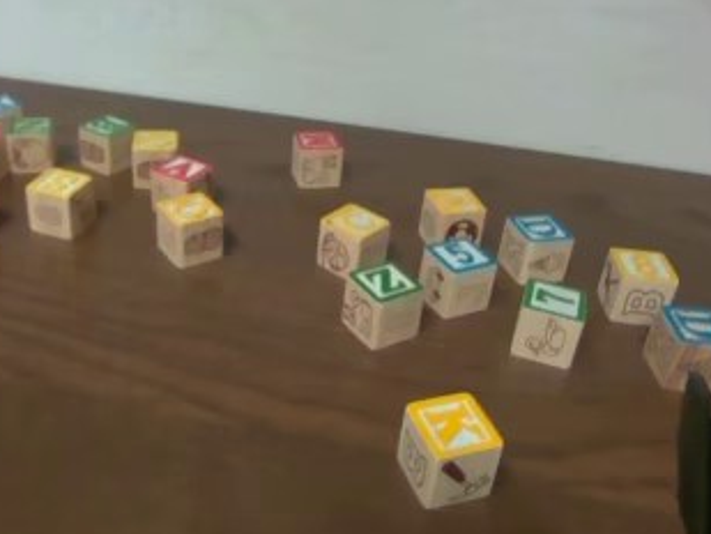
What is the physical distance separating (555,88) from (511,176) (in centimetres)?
8.2

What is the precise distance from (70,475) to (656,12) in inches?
19.80

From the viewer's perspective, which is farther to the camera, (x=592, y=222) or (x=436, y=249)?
(x=592, y=222)

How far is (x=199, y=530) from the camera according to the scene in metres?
0.291

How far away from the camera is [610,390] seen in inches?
15.20

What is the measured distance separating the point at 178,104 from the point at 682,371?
43.9 centimetres

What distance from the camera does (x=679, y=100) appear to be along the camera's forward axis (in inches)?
23.20

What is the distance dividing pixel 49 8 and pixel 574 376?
511 mm

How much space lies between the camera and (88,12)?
0.606m

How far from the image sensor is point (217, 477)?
0.313 meters

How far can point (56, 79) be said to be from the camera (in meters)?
0.642

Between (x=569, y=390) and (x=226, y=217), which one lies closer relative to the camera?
(x=569, y=390)

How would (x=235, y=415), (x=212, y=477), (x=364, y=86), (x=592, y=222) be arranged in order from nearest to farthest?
(x=212, y=477) → (x=235, y=415) → (x=592, y=222) → (x=364, y=86)

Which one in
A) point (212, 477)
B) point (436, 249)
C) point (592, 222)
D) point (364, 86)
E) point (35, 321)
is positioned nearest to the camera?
point (212, 477)

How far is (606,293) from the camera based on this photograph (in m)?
0.443

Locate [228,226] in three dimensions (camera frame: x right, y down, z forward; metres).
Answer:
(-0.082, -0.026, 0.475)

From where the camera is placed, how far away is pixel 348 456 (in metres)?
0.331

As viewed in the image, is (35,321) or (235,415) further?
(35,321)

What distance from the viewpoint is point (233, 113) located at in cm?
62.5

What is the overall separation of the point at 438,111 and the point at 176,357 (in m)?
0.341

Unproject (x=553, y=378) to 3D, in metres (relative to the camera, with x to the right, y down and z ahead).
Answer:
(0.098, 0.055, 0.389)

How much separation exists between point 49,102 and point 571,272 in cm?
43.9

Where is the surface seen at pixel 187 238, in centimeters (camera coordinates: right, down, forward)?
(-9.6, -1.7, 41.9)
